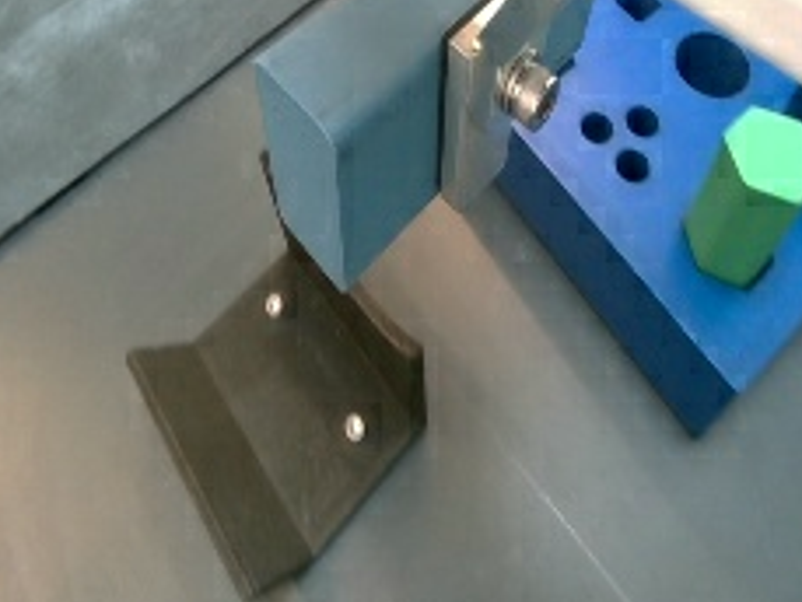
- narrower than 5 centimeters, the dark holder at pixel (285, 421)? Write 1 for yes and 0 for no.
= 0
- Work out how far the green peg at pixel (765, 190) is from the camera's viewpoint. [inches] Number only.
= 8.9
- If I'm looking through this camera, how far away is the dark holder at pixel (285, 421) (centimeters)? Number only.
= 29.4
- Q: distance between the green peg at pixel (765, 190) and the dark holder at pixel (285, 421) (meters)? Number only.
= 0.242
